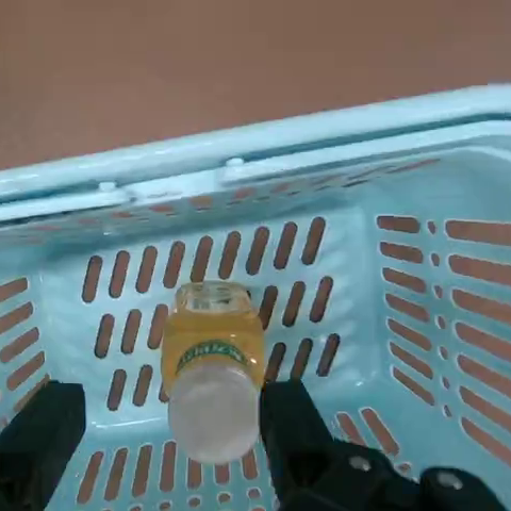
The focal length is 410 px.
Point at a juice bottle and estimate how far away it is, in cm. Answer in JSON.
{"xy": [209, 363], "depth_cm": 18.8}
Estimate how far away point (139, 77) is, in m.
0.30
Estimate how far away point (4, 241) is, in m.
0.22
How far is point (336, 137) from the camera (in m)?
0.14
